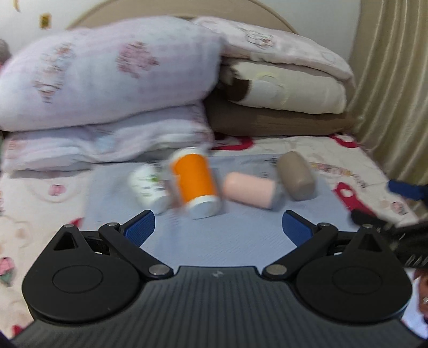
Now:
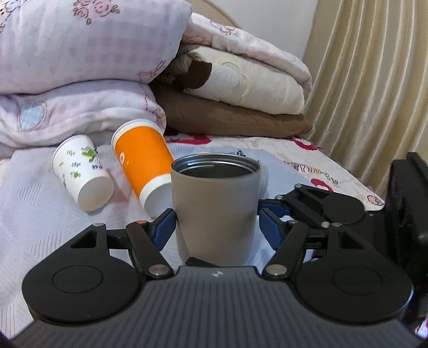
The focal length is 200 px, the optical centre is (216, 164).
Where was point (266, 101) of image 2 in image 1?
[306, 105]
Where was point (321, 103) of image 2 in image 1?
[371, 93]
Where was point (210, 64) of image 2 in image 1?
[248, 81]
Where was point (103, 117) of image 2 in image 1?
[162, 142]
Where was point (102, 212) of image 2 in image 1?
[164, 214]
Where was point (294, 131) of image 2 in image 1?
[336, 128]
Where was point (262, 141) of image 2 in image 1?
[301, 141]
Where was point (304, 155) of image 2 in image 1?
[341, 155]
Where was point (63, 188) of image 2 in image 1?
[136, 200]
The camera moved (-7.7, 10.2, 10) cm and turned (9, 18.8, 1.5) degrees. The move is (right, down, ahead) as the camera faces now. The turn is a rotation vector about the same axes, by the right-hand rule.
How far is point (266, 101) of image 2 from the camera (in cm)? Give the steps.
In image 1: (306, 105)
Lens distortion: too large to triangulate
Depth ≈ 62.0 cm
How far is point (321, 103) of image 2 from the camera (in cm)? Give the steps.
In image 1: (371, 93)
Lens distortion: too large to triangulate
Depth ≈ 111.8 cm
